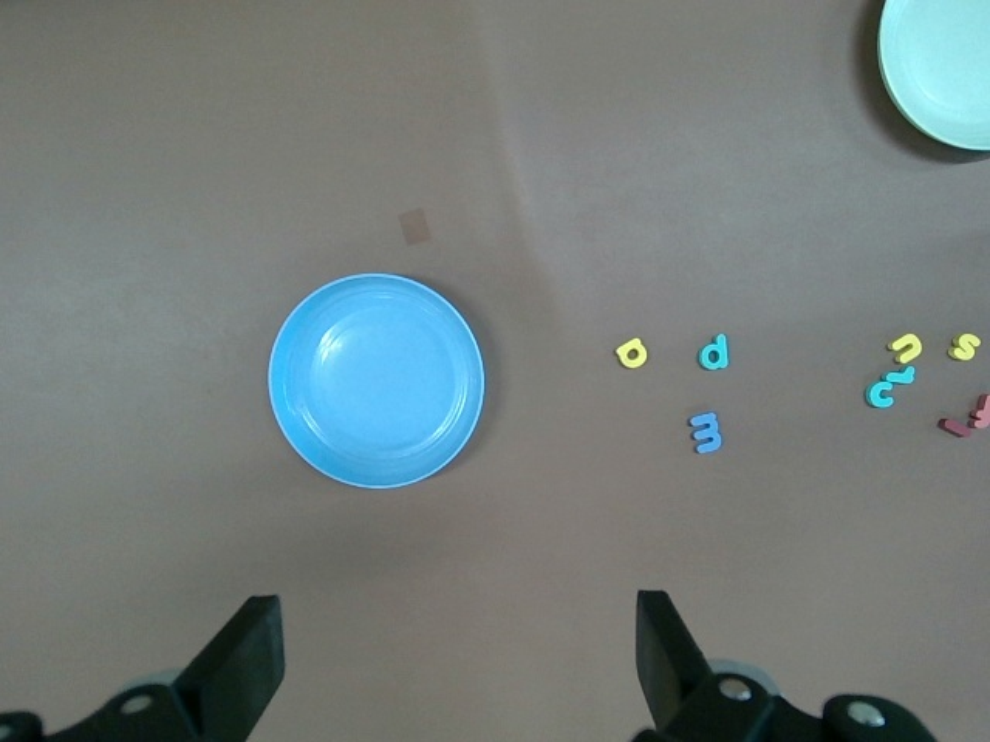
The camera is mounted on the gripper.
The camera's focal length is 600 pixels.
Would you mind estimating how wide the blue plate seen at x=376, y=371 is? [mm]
196mm
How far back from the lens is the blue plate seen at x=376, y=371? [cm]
56.6cm
